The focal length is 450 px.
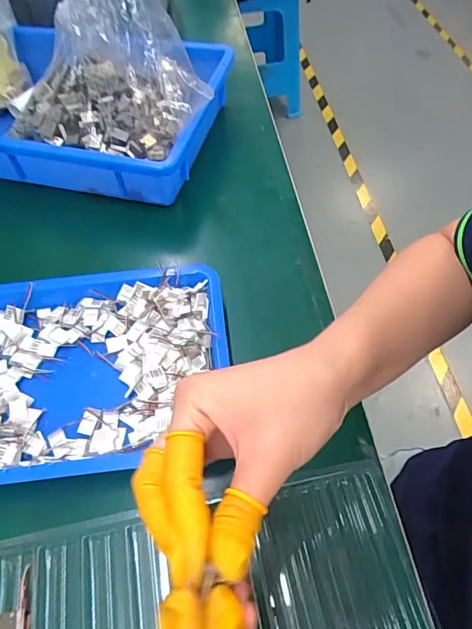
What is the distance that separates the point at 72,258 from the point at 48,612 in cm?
33.8

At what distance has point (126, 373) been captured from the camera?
364 millimetres

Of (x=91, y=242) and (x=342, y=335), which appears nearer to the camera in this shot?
(x=342, y=335)

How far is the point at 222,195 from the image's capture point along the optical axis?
19.97 inches

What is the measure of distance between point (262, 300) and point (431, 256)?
0.149 metres

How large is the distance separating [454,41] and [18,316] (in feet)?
8.188

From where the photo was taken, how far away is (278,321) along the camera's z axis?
40.6 cm

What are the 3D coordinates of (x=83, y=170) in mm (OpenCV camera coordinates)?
(-154, -146, 454)

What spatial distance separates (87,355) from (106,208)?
0.633 feet

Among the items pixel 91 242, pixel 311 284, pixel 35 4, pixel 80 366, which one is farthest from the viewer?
pixel 35 4

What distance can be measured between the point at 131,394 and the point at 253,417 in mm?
169

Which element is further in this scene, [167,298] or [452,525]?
[167,298]

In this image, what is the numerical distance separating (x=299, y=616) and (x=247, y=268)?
0.932 ft

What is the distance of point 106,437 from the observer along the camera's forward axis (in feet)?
1.092

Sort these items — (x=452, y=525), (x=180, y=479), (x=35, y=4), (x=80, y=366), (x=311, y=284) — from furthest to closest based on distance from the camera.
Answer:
1. (x=35, y=4)
2. (x=311, y=284)
3. (x=80, y=366)
4. (x=452, y=525)
5. (x=180, y=479)

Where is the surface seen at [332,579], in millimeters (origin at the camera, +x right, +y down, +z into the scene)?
(61, 168, 291)

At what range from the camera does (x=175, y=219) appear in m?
0.492

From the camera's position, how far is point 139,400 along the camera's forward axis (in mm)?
348

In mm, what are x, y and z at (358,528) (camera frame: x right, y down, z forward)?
(81, 142, 303)

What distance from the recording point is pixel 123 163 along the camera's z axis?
432mm

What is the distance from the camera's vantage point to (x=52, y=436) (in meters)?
0.336

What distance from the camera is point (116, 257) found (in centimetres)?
49.6

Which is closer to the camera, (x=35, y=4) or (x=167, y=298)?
(x=167, y=298)
